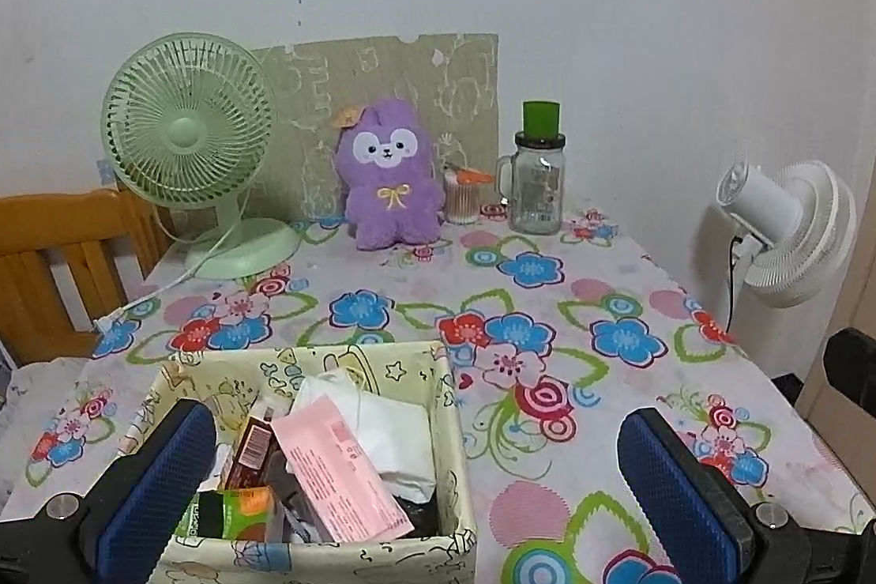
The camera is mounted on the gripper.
### Is the sign of range_to(the pink packet near [342, 476]) minus range_to(the purple plush toy) negative or positive?
[a] positive [b] negative
b

### With one ping from a sonar on the camera, would it pick up the echo off the pink packet near [342, 476] before the one off the purple plush toy?
[a] no [b] yes
b

